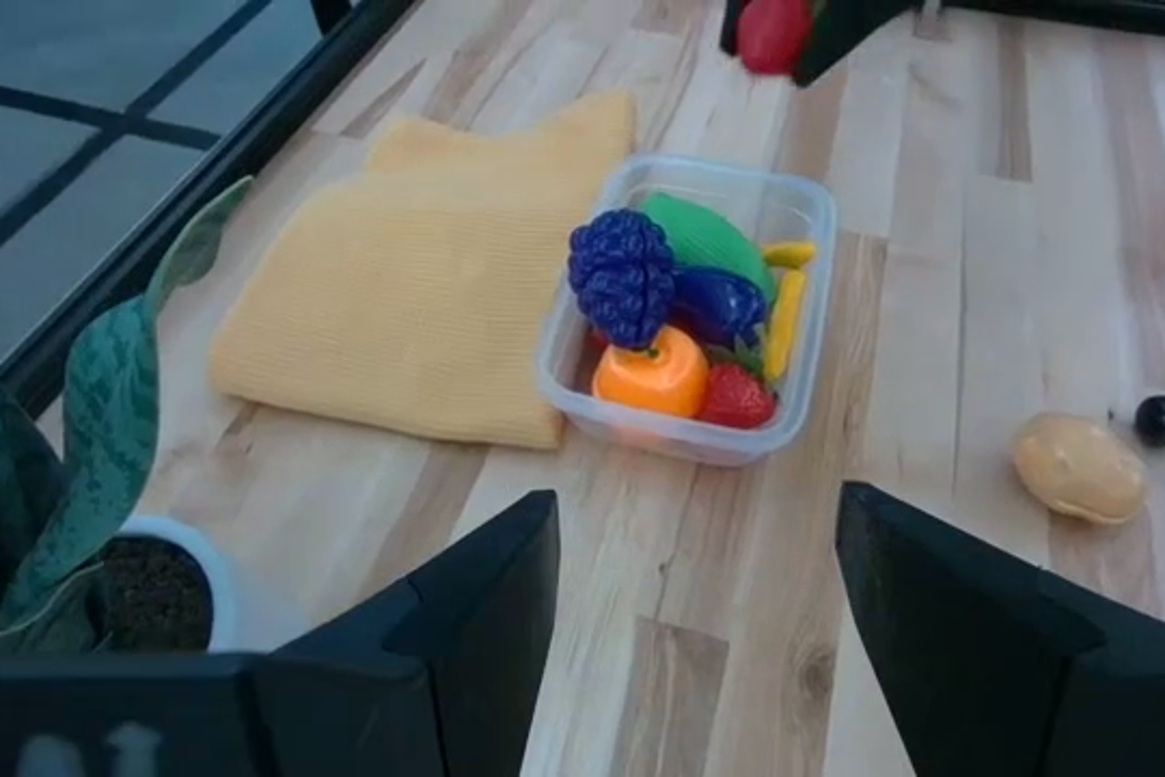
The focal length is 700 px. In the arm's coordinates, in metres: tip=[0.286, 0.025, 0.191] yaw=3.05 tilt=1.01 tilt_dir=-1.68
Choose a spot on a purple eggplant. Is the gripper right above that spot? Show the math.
Purple eggplant: pixel (717, 303)
Where the gripper would land: (641, 763)
Gap right in the image: about 0.034 m
Gap up in the image: about 0.184 m
Image right, in the arm's axes = (cos(yaw), sin(yaw)) = (cos(3.05), sin(3.05)) = (-0.996, 0.091)
Image up, in the arm's axes = (-sin(yaw), cos(yaw)) = (-0.091, -0.996)
Move = gap right * image right + gap up * image up = 0.034 * (-0.996, 0.091) + 0.184 * (-0.091, -0.996) = (-0.051, -0.180) m
Target = tip + move = (0.286, 0.025) + (-0.051, -0.180) = (0.235, -0.155) m
Length of the move = sqrt((-0.051)^2 + (-0.180)^2) = 0.187 m
Lined up (within 0.02 m)? 0.187 >= 0.02, so no
